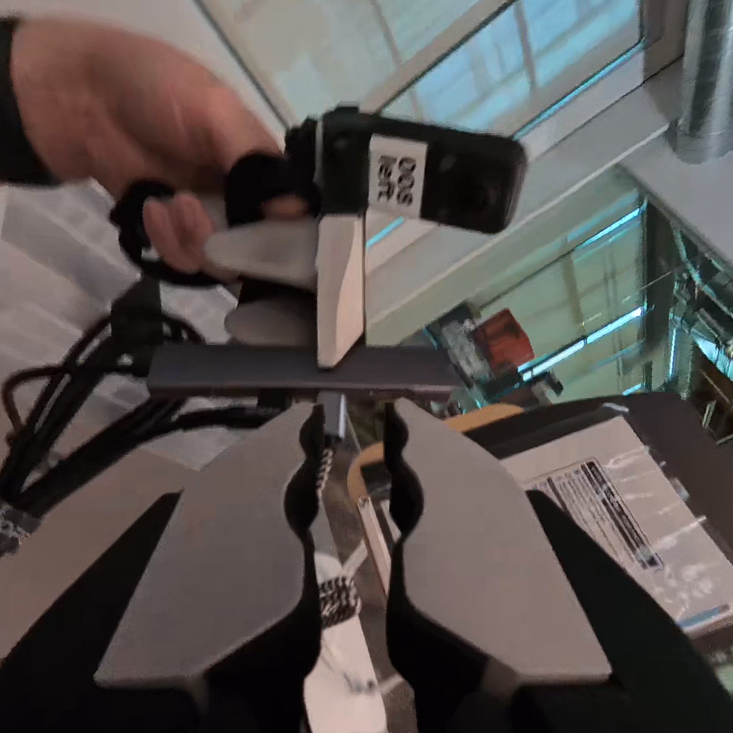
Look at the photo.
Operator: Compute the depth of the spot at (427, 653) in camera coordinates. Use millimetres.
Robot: 64 millimetres
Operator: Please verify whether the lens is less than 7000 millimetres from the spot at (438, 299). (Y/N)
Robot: Y
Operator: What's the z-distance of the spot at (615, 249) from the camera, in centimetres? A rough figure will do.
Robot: 474 centimetres
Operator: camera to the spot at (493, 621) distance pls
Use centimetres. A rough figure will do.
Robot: 7 centimetres
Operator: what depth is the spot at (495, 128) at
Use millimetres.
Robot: 3492 millimetres
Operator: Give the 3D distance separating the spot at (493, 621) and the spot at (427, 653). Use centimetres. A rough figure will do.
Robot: 1 centimetre
